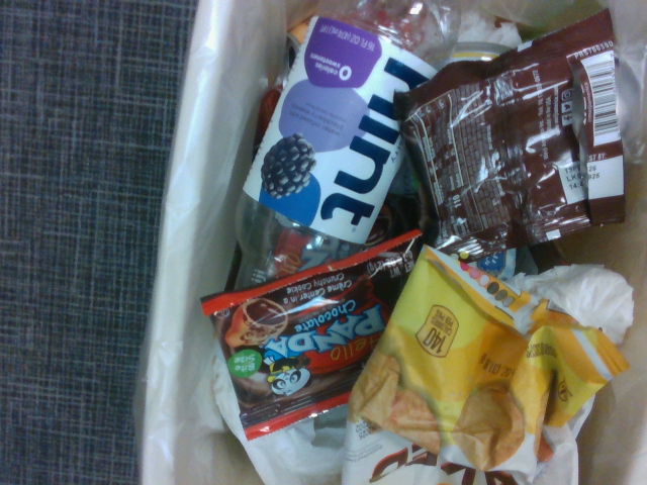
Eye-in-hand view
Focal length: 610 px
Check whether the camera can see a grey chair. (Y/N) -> N
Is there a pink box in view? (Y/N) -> N
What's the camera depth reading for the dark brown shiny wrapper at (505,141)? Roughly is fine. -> Looks like 23 cm.
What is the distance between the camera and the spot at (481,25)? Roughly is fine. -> 26 cm or so.
